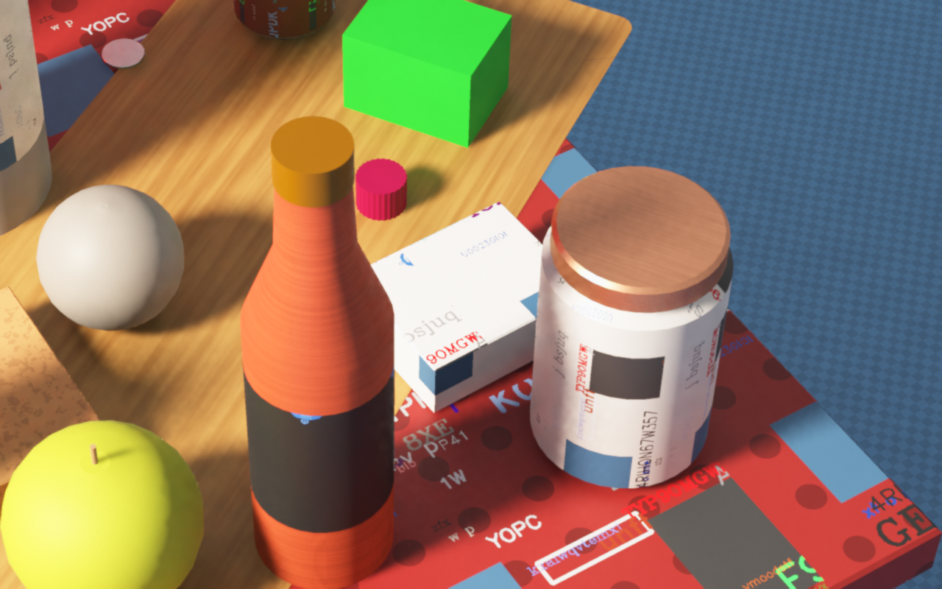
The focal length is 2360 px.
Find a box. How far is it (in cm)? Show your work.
Pixel: (464, 305)
Edges: (433, 234), (502, 375)
Size in pixels = sqrt((502 - 433)^2 + (375 - 234)^2) = 157 px
True size ≈ 7.6 cm
Distance from the camera = focal length * true size / size in pixels = 2360 * 7.6 / 157 = 114.2 cm
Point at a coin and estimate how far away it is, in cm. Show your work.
Pixel: (123, 54)
Edges: (101, 54), (144, 54)
Size in pixels = 144 - 101 = 43 px
True size ≈ 2.2 cm
Distance from the camera = focal length * true size / size in pixels = 2360 * 2.2 / 43 = 120.7 cm
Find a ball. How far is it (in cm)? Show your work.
Pixel: (110, 258)
Edges: (46, 292), (175, 222)
Size in pixels = sqrt((175 - 46)^2 + (292 - 222)^2) = 147 px
True size ≈ 6.5 cm
Distance from the camera = focal length * true size / size in pixels = 2360 * 6.5 / 147 = 104.4 cm
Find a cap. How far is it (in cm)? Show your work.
Pixel: (380, 189)
Edges: (381, 159), (381, 219)
Size in pixels = 219 - 159 = 60 px
True size ≈ 3.0 cm
Distance from the camera = focal length * true size / size in pixels = 2360 * 3.0 / 60 = 118.0 cm
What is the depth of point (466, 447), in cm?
105.4
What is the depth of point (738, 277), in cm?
215.1
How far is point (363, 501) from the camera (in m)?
0.963
